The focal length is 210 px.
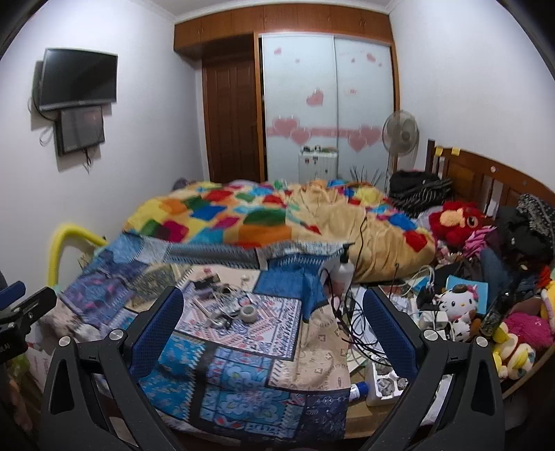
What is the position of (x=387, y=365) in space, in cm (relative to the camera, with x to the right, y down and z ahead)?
(26.0, 30.4, 35.4)

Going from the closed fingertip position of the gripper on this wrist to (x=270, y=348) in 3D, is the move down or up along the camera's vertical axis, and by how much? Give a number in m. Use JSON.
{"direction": "down", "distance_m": 0.201}

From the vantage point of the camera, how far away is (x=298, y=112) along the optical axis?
197.5 centimetres

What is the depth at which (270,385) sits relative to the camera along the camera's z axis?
312 mm

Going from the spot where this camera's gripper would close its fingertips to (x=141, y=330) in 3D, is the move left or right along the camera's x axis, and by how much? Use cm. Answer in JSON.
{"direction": "left", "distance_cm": 6.1}

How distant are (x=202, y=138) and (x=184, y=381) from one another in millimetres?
3059

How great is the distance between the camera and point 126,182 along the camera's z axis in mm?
1469

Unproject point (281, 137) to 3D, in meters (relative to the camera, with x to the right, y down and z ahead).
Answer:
(0.115, -0.974, 2.113)

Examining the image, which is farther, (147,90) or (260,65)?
(260,65)

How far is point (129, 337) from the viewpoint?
0.233 feet

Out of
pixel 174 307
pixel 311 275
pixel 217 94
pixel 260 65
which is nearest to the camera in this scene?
pixel 174 307

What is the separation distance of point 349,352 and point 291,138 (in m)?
2.101

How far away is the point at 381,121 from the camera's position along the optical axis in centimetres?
189.6

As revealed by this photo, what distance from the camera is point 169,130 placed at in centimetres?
201.6

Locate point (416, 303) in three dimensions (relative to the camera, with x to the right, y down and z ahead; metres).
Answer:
(0.446, 0.228, 0.519)

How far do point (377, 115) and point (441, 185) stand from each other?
4.264ft

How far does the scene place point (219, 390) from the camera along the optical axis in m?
0.322

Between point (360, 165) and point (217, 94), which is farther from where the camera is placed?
point (217, 94)

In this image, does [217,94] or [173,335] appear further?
[217,94]

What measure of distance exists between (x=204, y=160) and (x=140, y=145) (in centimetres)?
140.3

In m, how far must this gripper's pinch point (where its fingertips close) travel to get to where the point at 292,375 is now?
0.304

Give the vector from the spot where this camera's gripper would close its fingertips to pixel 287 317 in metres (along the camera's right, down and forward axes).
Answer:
(0.035, 0.161, 0.324)

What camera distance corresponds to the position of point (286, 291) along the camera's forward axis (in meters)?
0.531

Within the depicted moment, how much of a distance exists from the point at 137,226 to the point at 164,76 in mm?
1945

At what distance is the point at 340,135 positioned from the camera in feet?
6.681

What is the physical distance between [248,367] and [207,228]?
60.0cm

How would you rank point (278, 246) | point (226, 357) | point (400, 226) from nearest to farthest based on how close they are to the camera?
point (226, 357) → point (278, 246) → point (400, 226)
